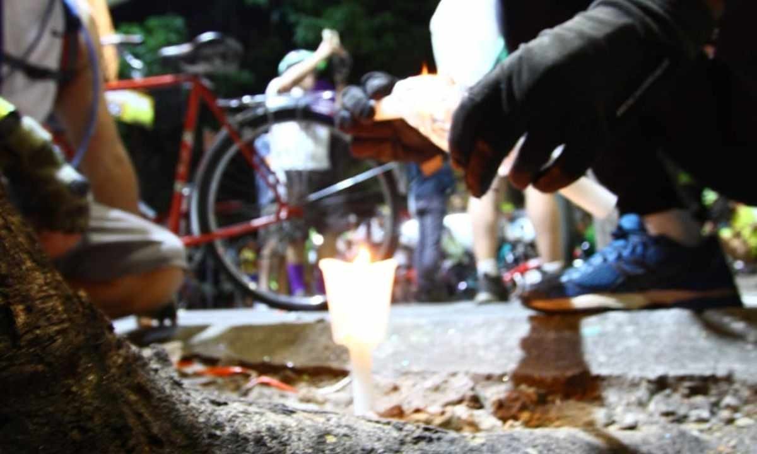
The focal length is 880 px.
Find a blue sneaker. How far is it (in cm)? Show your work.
Position in the image: (640, 276)
Edge pixels: (522, 294), (728, 268)
Size in the image = √((728 − 522)² + (294 − 268)²) = 208 px
Physical size ≈ 31.2 cm
Depth = focal length × physical size / size in the image = 880 × 31.2 / 208 = 132.0 cm
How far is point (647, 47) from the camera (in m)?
0.86
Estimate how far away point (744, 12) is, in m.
0.95
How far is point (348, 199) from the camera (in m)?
2.26
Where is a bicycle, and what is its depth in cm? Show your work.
Position in the image: (249, 174)
Edge pixels: (110, 38), (385, 256)
Size in the image = √((385 − 110)² + (256 − 38)²) = 351 px
Physical size ≈ 95.1 cm
Depth = focal length × physical size / size in the image = 880 × 95.1 / 351 = 238.4 cm
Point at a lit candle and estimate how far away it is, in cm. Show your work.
Position in the image: (359, 314)
Edge pixels: (361, 248), (363, 413)
Size in the image = √((363 − 361)² + (413 − 248)²) = 165 px
Physical size ≈ 18.7 cm
Depth = focal length × physical size / size in the image = 880 × 18.7 / 165 = 99.7 cm
